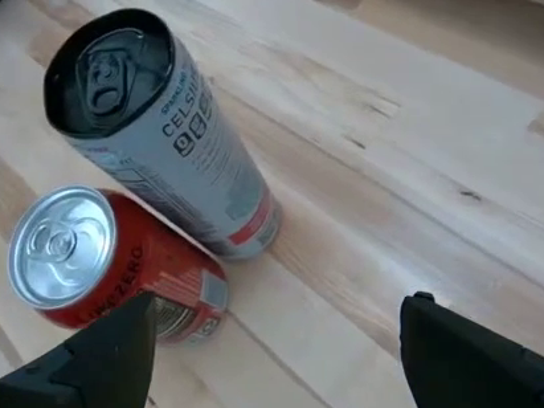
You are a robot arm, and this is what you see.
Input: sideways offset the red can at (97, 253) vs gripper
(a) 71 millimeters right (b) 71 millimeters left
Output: b
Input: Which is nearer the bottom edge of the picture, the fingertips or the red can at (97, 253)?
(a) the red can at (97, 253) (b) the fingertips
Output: b
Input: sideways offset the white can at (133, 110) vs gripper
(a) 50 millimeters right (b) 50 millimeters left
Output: b
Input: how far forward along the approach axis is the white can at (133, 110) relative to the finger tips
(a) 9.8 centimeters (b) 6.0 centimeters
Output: b
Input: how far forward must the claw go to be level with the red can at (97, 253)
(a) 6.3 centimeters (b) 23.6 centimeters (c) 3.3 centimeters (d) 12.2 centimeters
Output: a
